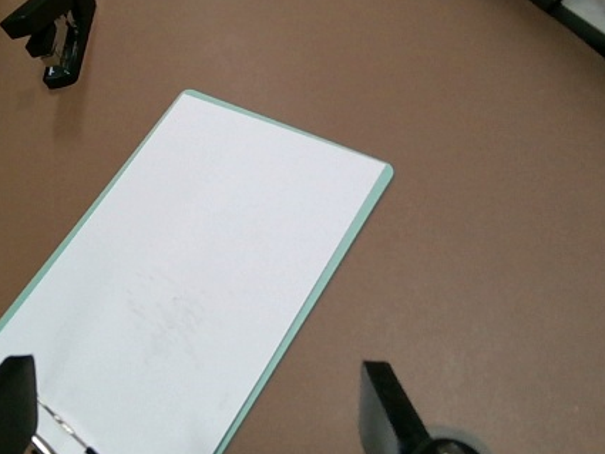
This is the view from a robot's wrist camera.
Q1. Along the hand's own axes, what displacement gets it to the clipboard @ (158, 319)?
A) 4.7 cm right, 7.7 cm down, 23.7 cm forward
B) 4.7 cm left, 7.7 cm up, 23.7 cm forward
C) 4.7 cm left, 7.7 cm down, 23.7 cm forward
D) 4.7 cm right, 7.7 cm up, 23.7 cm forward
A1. C

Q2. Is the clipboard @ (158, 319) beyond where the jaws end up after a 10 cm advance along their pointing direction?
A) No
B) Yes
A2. B

